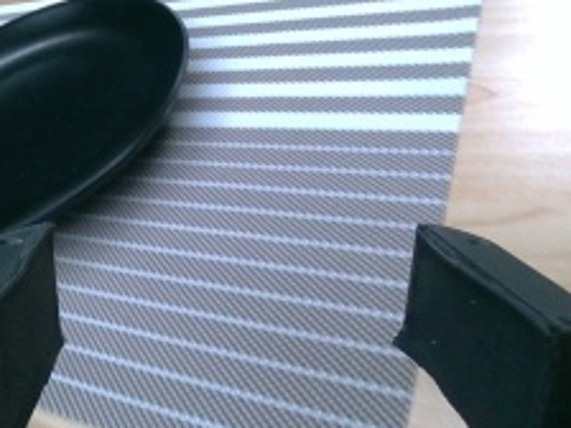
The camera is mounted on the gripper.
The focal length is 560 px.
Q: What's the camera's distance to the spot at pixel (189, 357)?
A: 19.4 centimetres.
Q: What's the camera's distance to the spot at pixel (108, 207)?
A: 25.3 centimetres.
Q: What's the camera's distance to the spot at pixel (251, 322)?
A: 19.9 centimetres.
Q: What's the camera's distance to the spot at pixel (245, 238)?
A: 22.4 centimetres.
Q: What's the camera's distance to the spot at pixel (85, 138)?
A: 28.2 centimetres.
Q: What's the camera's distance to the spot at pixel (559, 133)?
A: 22.8 centimetres.
